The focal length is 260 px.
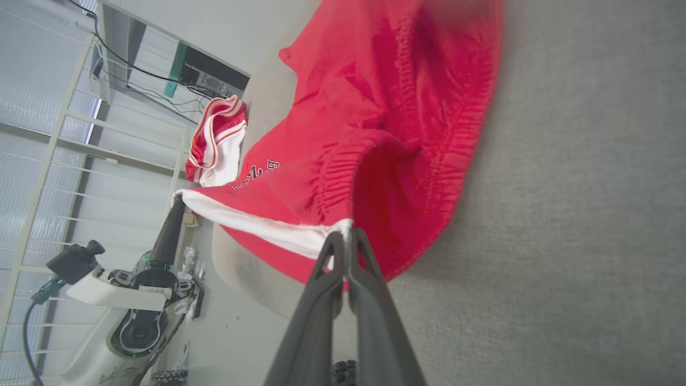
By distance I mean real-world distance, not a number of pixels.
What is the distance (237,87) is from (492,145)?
1.808 meters

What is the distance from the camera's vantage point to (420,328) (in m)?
0.149

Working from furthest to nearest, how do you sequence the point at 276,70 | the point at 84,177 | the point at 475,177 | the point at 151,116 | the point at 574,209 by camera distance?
1. the point at 151,116
2. the point at 84,177
3. the point at 276,70
4. the point at 475,177
5. the point at 574,209

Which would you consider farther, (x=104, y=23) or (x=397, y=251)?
(x=104, y=23)

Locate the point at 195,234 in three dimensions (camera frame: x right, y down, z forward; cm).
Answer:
(-128.4, 17.3, 228.3)

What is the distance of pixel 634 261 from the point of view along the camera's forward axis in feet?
0.286

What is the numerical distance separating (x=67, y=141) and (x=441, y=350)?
259.5cm

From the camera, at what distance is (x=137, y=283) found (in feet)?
0.879

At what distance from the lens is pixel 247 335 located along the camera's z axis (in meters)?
1.192

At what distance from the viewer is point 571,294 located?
10.0 centimetres

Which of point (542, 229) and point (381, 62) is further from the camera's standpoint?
point (381, 62)

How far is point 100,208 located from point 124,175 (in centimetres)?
29.6

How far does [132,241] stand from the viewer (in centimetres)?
206.8

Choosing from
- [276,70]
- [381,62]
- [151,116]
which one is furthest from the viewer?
[151,116]

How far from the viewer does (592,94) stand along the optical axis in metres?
0.101

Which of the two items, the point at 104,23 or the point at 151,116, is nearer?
the point at 104,23

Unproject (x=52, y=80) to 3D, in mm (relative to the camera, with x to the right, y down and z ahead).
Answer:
(-1934, -894, 1639)

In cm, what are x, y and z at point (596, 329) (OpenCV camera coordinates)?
(9.3, 4.2, 9.3)

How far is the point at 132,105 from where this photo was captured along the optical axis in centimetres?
200.7

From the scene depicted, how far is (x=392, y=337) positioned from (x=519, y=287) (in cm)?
8.7

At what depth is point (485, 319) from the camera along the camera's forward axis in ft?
0.404

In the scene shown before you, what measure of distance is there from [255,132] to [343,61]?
23.5 cm

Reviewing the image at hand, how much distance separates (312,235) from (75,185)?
8.299 feet
